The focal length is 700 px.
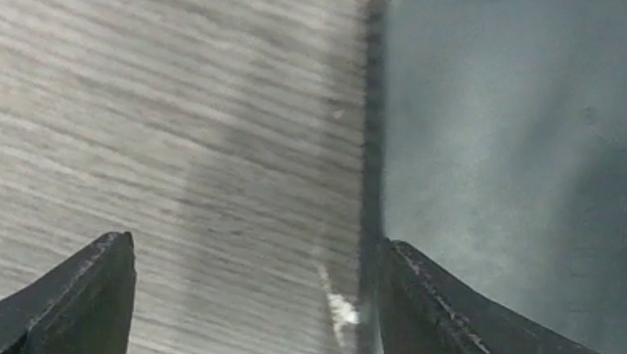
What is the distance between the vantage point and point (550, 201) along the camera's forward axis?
0.163 m

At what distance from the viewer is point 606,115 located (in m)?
0.160

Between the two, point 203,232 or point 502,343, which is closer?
point 502,343

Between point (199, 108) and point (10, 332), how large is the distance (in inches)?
3.66

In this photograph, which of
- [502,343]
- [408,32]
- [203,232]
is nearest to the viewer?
[502,343]

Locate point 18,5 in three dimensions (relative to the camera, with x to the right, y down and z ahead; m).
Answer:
(-0.072, -0.042, 0.165)

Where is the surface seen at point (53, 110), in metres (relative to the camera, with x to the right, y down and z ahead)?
(-0.065, -0.017, 0.170)

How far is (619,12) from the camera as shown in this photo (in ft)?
0.513

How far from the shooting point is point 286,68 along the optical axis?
17.3cm

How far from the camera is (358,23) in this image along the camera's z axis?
0.565 feet

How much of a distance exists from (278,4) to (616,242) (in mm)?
97

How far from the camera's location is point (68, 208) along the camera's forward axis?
176 millimetres

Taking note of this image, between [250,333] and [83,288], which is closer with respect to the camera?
[83,288]

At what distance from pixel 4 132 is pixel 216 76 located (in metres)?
0.056

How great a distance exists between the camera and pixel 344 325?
0.188 m

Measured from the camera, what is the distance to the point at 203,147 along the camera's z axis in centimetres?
17.5

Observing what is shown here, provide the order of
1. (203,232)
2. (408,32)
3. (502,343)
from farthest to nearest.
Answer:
(203,232), (408,32), (502,343)

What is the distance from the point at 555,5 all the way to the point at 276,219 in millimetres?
83

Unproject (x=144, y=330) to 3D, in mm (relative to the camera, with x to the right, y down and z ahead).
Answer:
(-46, 41, 184)

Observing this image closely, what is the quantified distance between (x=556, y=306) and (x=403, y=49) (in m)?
0.071

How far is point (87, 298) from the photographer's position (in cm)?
10.9

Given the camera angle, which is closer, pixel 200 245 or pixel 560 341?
pixel 560 341

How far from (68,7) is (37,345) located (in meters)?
0.104
